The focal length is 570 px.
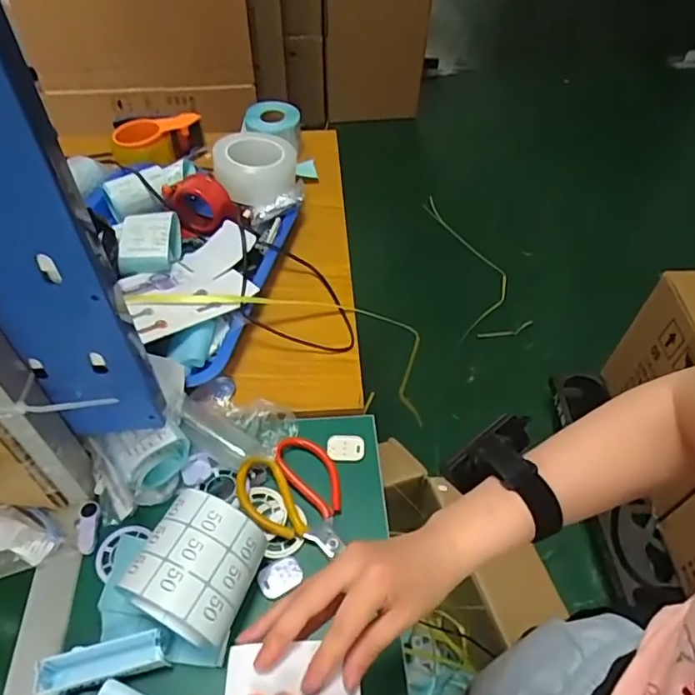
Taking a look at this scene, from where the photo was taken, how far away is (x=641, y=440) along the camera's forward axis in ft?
1.244

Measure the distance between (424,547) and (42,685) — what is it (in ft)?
1.146

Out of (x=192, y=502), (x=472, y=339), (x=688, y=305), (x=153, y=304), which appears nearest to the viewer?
(x=192, y=502)

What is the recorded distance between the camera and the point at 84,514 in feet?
1.846

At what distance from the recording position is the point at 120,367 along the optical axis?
19.36 inches

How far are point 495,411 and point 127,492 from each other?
1.375 m

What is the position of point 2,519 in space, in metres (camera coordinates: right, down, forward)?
(-0.335, 0.167, 0.552)

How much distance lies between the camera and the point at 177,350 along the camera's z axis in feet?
2.088

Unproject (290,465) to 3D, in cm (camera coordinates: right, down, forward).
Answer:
(-6.1, 12.7, 61.0)

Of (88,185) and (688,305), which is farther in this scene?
(688,305)

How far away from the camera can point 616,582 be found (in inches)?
48.33

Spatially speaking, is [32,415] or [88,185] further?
[88,185]

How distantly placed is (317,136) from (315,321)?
43.3 cm

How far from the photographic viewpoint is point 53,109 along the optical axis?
2049 millimetres

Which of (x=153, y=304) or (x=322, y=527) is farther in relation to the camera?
(x=153, y=304)

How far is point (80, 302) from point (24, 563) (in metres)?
0.278

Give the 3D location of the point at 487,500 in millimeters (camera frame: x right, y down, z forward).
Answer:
(98, 107, 396)

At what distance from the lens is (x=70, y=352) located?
469 mm

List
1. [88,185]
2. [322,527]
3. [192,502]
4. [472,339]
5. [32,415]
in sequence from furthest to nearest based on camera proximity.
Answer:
[472,339], [88,185], [322,527], [192,502], [32,415]

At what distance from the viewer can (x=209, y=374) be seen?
0.652m

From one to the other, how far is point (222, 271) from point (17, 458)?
0.324 m

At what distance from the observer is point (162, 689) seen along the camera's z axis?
18.79 inches

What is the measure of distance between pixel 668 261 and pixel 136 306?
2279 mm
